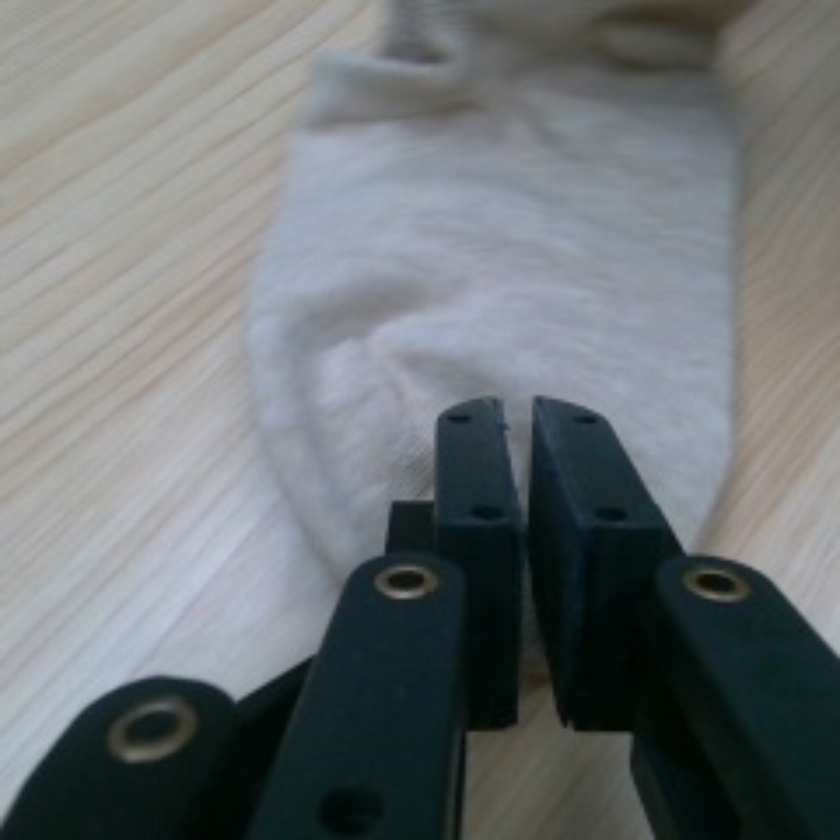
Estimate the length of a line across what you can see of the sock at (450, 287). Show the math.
True span ≈ 8.1 cm
Edge pixels: (253, 287), (729, 287)
Span in pixels = 729 - 253 = 476 px
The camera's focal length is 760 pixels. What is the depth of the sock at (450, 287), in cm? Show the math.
Depth = focal length * true span / span in pixels = 760 * 8.1 / 476 = 12.9 cm
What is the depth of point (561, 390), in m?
0.11
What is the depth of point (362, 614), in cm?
6.5
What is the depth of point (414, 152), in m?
0.14
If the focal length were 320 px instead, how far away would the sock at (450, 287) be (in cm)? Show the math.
Depth = focal length * true span / span in pixels = 320 * 8.1 / 476 = 5.4 cm
